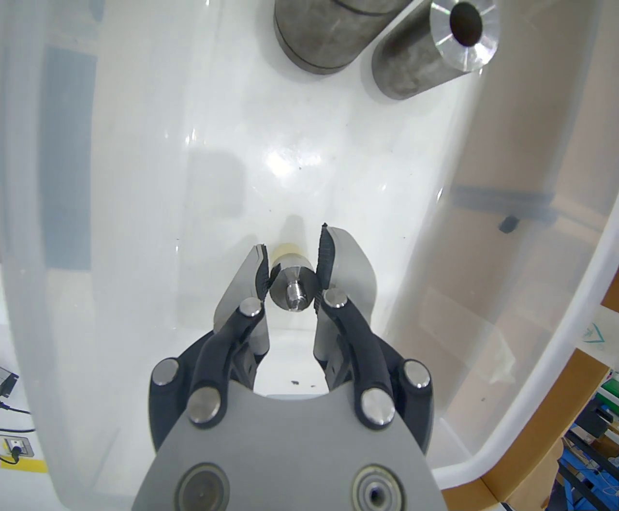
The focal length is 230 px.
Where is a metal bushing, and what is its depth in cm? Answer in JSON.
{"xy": [435, 46], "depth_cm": 8.8}
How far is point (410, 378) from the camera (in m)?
0.068
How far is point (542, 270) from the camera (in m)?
0.102
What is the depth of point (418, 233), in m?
0.174
